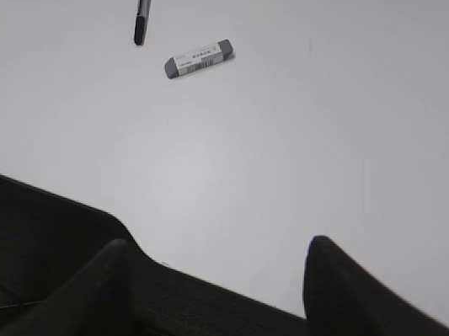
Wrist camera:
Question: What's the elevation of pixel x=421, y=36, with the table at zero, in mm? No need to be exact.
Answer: 0 millimeters

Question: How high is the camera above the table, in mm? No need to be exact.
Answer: 318 millimeters

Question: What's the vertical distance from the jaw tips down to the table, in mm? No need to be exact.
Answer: 196 millimeters

